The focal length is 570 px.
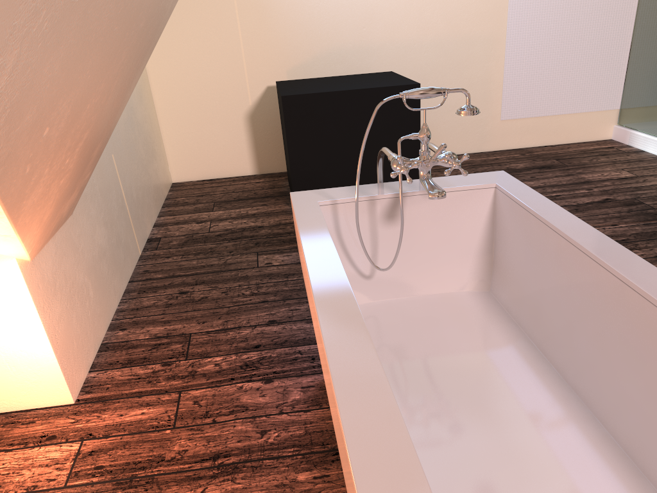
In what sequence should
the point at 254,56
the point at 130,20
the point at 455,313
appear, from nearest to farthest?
the point at 130,20
the point at 455,313
the point at 254,56

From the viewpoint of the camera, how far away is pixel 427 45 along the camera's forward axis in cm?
454

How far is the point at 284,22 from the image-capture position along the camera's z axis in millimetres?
4344

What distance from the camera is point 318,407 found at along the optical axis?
78.4 inches

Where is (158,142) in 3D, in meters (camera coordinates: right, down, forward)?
(-1.32, -0.98, 4.41)

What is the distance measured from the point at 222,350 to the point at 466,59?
3425mm

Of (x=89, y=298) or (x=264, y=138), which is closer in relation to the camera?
(x=89, y=298)

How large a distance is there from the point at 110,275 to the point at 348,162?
171cm

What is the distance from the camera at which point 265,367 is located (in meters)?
2.23

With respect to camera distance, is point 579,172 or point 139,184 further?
point 579,172

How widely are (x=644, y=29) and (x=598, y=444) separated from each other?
14.4 feet

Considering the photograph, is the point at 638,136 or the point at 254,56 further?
the point at 638,136

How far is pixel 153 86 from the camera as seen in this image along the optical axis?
14.5 feet

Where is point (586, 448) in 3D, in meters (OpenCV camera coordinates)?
(0.60, 0.42, 1.33)

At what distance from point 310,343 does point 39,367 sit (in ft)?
3.31

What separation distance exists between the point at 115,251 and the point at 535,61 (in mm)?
3699

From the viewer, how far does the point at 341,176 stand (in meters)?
3.77

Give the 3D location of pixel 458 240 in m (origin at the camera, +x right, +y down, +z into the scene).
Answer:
(0.46, -0.10, 2.02)

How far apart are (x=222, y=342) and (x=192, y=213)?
5.93 feet

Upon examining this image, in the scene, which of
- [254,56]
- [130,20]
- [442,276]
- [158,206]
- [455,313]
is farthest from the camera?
[254,56]

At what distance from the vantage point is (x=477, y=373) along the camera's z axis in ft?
5.28

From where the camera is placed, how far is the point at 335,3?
4.33m

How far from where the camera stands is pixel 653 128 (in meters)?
4.55
